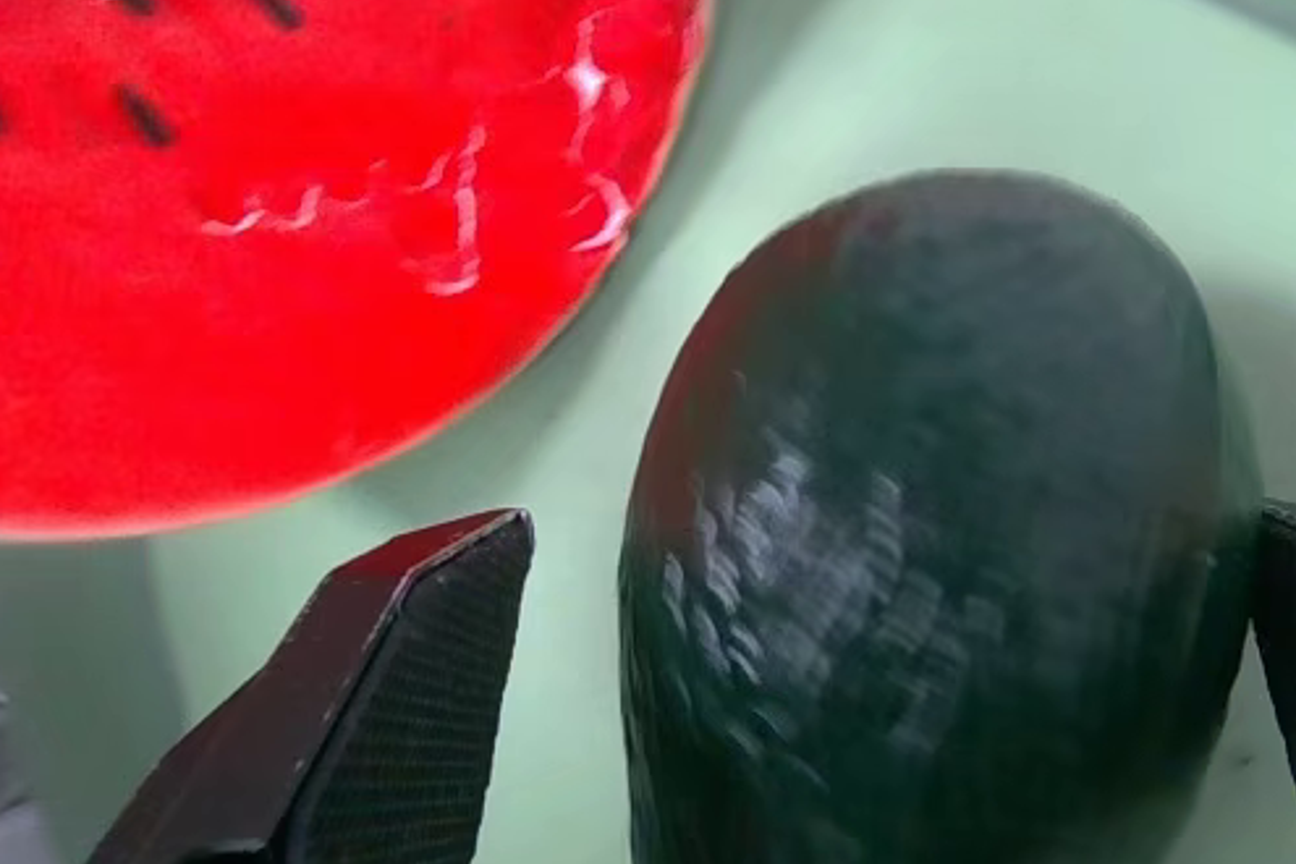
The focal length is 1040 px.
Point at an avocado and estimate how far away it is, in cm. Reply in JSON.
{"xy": [936, 558], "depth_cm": 7.7}
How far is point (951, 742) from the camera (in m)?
0.07
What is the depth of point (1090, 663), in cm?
7.6
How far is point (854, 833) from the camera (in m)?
0.08
